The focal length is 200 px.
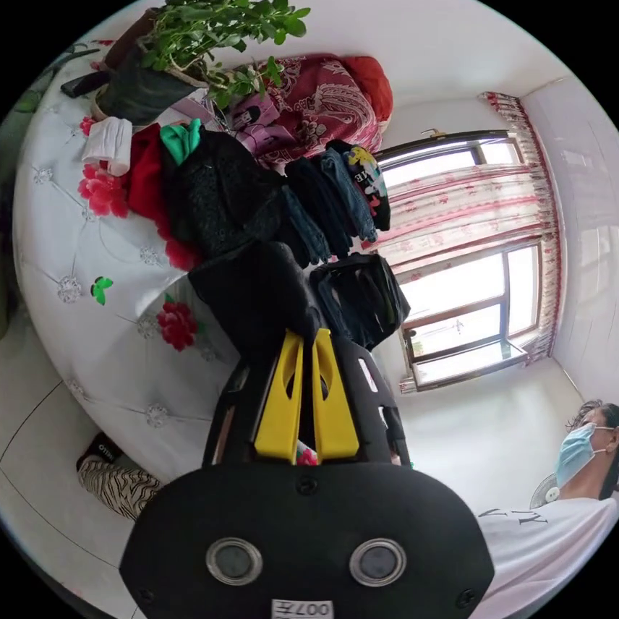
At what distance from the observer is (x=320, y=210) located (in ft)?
2.388

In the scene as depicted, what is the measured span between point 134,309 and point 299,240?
639 mm

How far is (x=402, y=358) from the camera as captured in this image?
262.3 centimetres

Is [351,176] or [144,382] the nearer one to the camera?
[144,382]

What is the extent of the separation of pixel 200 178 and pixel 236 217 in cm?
12.1

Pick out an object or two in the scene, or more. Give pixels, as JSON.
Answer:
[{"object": "bed", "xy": [69, 265]}, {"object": "black pants", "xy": [258, 293]}]

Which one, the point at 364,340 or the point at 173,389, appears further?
the point at 364,340

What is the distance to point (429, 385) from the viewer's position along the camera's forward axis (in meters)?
2.504

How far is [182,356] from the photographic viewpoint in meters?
0.320

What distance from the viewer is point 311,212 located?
739 millimetres

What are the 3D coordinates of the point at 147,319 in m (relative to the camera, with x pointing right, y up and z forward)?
(-0.271, -0.012, 0.277)

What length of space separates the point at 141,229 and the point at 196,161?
0.170 meters

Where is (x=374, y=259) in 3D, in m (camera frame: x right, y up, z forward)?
(0.306, 0.239, 0.923)

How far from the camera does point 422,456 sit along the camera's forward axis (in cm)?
211.7

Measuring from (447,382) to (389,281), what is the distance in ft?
8.065

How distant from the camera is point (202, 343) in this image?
1.235 ft

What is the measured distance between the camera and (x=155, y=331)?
285 millimetres

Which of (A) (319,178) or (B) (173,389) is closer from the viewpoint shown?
(B) (173,389)
